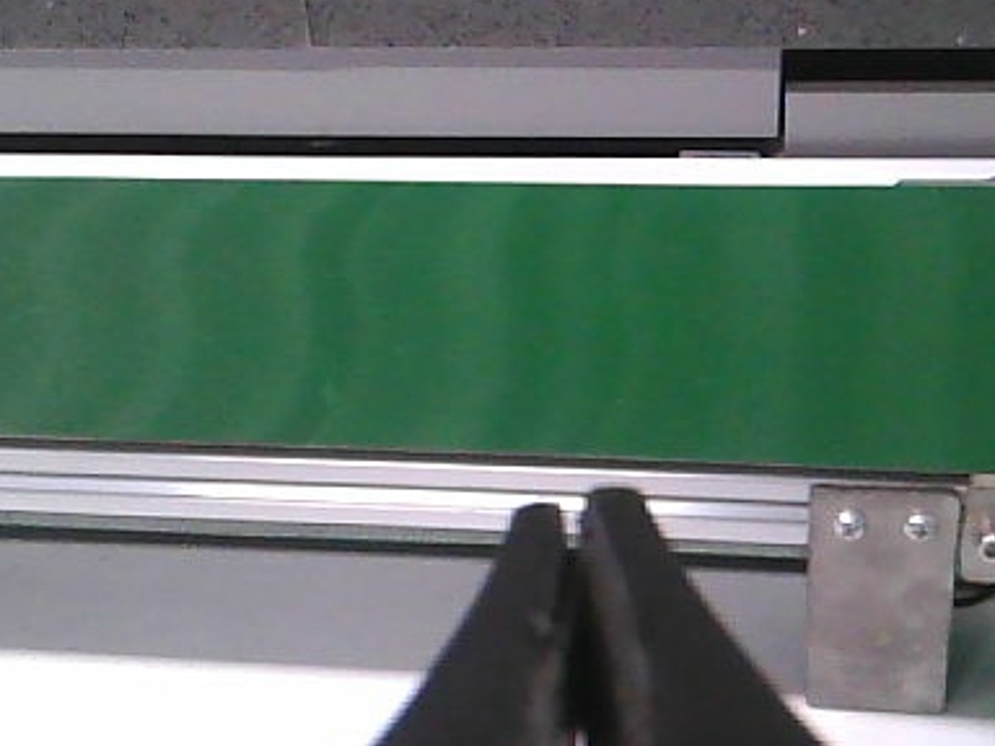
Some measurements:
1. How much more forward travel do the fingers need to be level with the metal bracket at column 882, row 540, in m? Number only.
0.143
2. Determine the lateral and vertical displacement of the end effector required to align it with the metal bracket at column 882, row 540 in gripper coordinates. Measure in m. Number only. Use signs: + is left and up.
-0.068, -0.090
